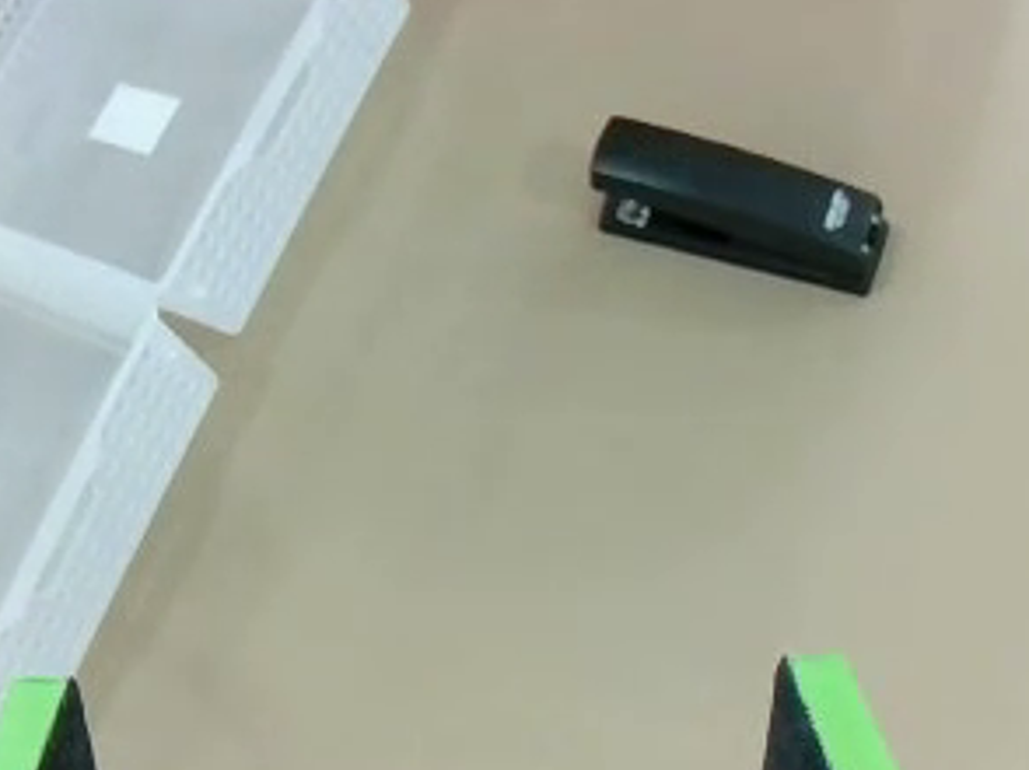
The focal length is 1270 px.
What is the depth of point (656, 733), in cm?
44.8
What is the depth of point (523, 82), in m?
0.585
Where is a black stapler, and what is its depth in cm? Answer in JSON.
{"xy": [740, 204], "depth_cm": 46.7}
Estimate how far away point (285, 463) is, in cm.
55.5
